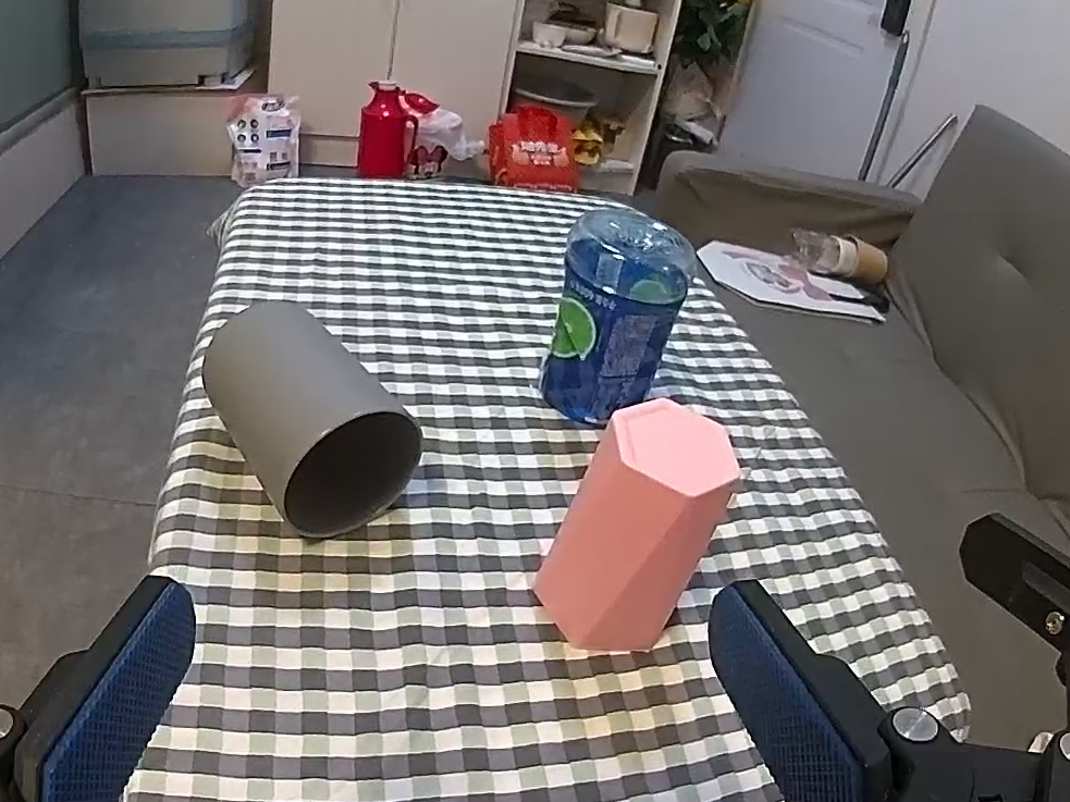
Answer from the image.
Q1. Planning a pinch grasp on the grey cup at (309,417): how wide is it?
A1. About 7 centimeters.

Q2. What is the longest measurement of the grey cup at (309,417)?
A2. About 12 centimeters.

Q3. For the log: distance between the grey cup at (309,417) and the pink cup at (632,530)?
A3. About 13 centimeters.

